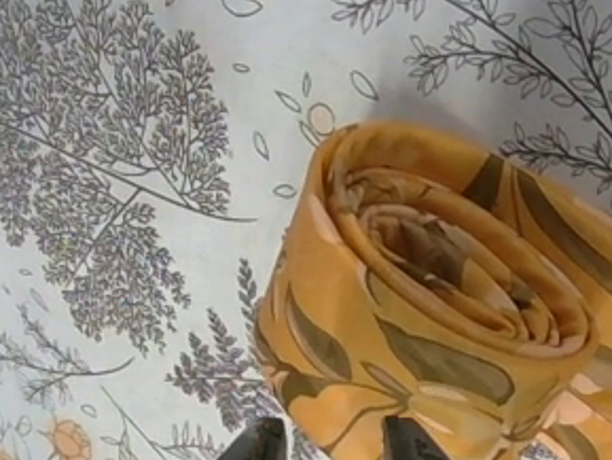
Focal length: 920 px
The distance from the camera to the spot at (94,338) is 28.4 cm.
The camera's distance to the spot at (178,287) comes out to 25.5 cm.
A string stretched from the spot at (178,287) to the spot at (367,299) would measure 10.7 cm.
Measured in 3D, the distance from the spot at (94,338) to the spot at (22,450) is 7.6 cm.
